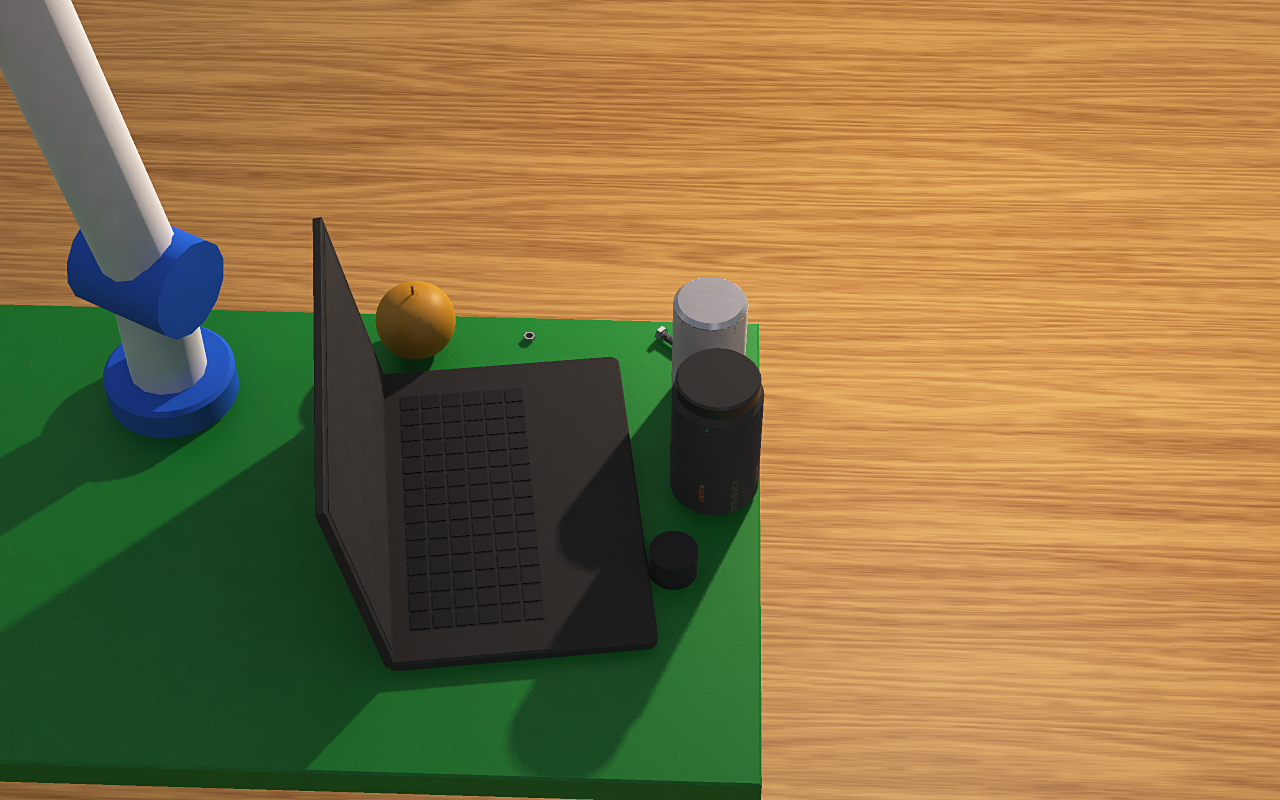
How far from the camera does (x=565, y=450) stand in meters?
1.896

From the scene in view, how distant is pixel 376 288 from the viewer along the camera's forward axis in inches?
123.63

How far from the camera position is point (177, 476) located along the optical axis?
1890 millimetres

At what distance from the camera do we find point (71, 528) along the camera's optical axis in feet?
6.068

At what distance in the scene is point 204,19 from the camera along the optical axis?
11.733ft

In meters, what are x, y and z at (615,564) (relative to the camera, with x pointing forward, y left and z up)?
(1.809, 0.021, -0.140)

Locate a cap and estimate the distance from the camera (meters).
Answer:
(673,560), 1.791 meters

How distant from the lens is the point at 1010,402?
2989 millimetres

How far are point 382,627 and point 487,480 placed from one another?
204 mm

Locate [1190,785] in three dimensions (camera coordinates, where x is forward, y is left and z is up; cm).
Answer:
(256.5, -66.3, -46.4)

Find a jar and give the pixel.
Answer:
[716,431]

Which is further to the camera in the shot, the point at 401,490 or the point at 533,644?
the point at 401,490

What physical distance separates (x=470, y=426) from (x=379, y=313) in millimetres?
142

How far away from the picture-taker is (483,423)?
1.918 m

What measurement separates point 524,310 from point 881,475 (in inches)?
23.19

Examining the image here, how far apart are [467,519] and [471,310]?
129.3 centimetres

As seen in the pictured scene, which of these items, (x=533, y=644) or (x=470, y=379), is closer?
(x=533, y=644)

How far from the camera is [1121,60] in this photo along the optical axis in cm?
350.8
